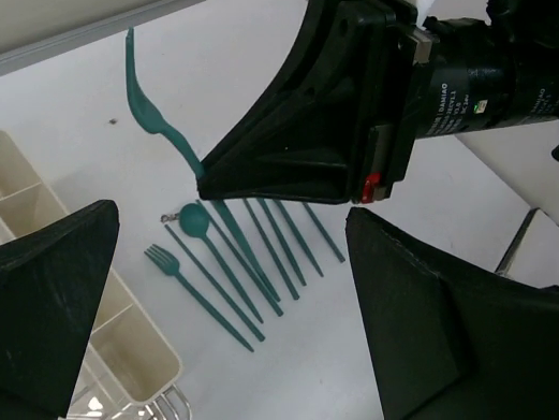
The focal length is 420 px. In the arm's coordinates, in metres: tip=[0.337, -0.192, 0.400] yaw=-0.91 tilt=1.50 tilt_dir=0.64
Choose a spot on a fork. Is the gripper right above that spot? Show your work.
Fork: pixel (162, 258)
Spot straight below the gripper: (157, 344)
Offset right in the image ≈ 0.008 m
Offset up in the image ≈ 0.132 m
Image right, in the arm's axes = (cos(yaw), sin(yaw)) = (cos(-0.91), sin(-0.91)) = (0.614, -0.790)
Image up, in the arm's axes = (-sin(yaw), cos(yaw)) = (0.790, 0.614)
Move = offset right · image right + offset up · image up = 0.008 · (0.614, -0.790) + 0.132 · (0.790, 0.614) = (0.109, 0.075) m
New position = tip + move = (0.337, -0.192) + (0.109, 0.075) = (0.446, -0.117) m
Distance to move = √(0.109² + 0.075²) = 0.132 m
Lined up (within 0.02 m)? 0.132 ≥ 0.02, so no
